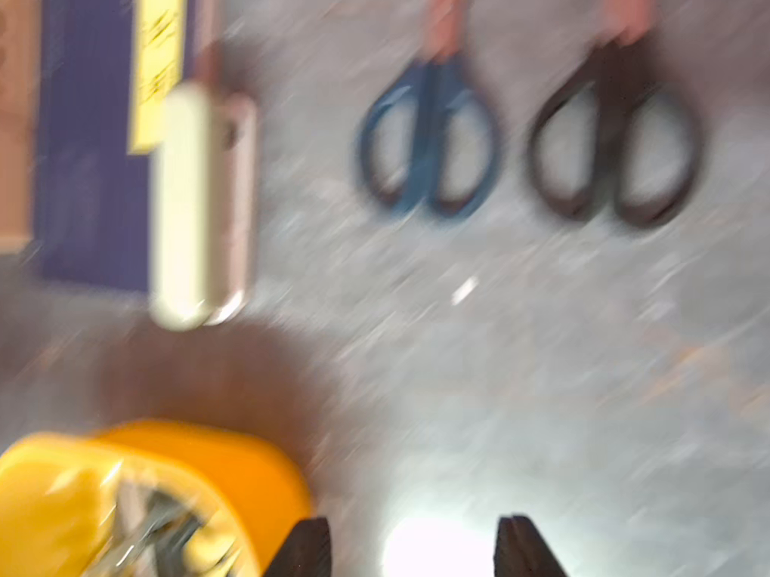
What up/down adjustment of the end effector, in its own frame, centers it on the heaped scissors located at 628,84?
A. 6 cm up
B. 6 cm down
A
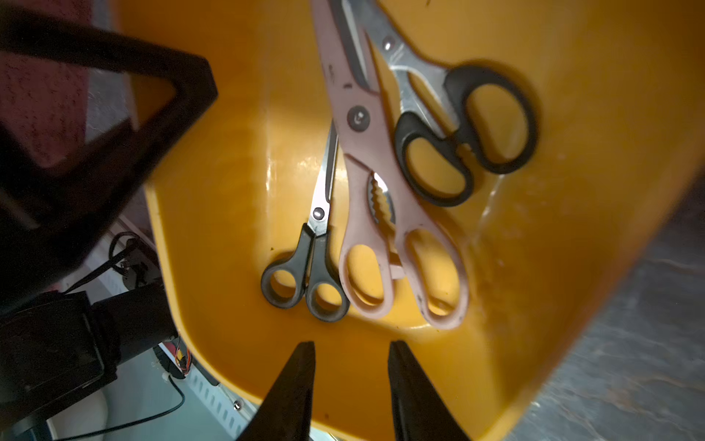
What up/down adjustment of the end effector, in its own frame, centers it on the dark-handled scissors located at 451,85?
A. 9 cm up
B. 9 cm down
A
